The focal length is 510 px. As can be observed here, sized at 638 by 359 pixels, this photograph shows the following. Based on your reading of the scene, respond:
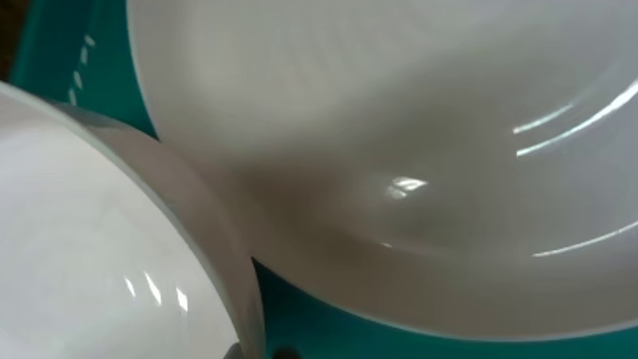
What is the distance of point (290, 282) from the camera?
15.6cm

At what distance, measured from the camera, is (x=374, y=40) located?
0.483 ft

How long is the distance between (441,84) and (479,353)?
0.242 feet

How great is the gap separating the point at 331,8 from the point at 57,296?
0.11m

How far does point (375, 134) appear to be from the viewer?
0.482ft

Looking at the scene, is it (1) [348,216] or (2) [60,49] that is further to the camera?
(2) [60,49]

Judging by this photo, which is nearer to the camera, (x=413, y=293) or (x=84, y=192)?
(x=84, y=192)

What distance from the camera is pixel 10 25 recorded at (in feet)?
0.61

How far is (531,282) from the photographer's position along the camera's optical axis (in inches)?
5.36

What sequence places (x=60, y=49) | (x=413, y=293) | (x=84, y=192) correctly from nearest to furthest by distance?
1. (x=84, y=192)
2. (x=413, y=293)
3. (x=60, y=49)

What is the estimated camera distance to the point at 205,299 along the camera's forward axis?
122mm

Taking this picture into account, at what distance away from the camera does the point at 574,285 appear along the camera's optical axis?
0.437 feet

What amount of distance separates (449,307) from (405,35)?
2.95 inches

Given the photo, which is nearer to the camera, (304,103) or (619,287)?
(619,287)

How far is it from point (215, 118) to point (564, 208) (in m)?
0.10

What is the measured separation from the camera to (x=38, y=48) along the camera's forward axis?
16.7 cm

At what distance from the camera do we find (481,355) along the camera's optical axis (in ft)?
0.47

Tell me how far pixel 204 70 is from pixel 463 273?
0.313 feet

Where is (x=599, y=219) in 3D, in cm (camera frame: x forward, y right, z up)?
(13.2, 6.8, -1.0)

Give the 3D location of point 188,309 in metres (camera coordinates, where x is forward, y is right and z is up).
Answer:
(0.123, -0.032, -0.032)

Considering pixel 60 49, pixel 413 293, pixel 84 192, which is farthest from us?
pixel 60 49

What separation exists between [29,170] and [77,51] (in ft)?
0.24

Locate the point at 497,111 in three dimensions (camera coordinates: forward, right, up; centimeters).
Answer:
(14.0, 4.6, 1.8)
